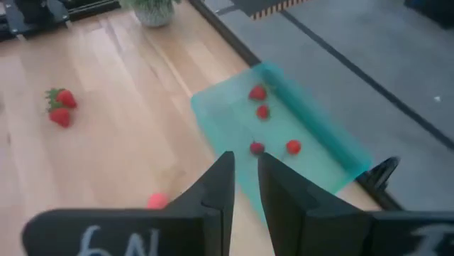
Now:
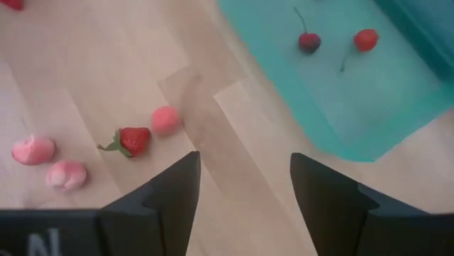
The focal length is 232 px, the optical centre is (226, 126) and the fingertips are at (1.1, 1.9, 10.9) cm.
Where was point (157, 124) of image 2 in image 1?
[151, 205]
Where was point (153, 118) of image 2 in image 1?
[148, 201]
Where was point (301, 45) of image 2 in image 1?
[252, 150]
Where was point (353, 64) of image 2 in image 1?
[288, 162]
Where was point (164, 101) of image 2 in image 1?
[157, 189]
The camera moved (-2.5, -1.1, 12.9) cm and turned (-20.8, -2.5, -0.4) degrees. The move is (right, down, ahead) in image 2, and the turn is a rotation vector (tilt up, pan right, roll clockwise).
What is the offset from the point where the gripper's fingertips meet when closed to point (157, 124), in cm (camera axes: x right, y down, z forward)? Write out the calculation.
Match in image 1: (151, 205)
Lens distortion: small
With the camera's turn undone = (151, 205) rotated by (20.8, 2.5, 0.4) degrees = (165, 117)
Parallax in x = 165 - 157 = 8 px, too small to triangulate
Depth ≈ 23.9 cm
Right of the camera = (x - centre x) · depth / focal length = (157 - 226) · 23.9 / 232 = -7.1 cm
Down from the camera = (y - centre y) · depth / focal length = (124 - 126) · 23.9 / 232 = -0.2 cm
Offset = (right, down, depth) - fingertips = (-7.1, -0.2, 23.9) - (1.1, 1.9, 10.9) = (-8.2, -2.1, 13.0) cm
Would closing now pinch that exact spot? no
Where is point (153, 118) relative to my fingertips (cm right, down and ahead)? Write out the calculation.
Match in image 1: (148, 201)
Lens distortion: small
With the camera's turn undone = (148, 201) rotated by (20.8, 2.5, 0.4) degrees = (162, 113)
Parallax in x = 162 - 153 = 9 px, too small to triangulate
Depth ≈ 24.1 cm
Right of the camera = (x - centre x) · depth / focal length = (153 - 226) · 24.1 / 232 = -7.6 cm
Down from the camera = (y - centre y) · depth / focal length = (118 - 126) · 24.1 / 232 = -0.8 cm
Offset = (right, down, depth) - fingertips = (-7.6, -0.8, 24.1) - (1.1, 1.9, 10.9) = (-8.7, -2.7, 13.2) cm
Would closing now pinch that exact spot? no
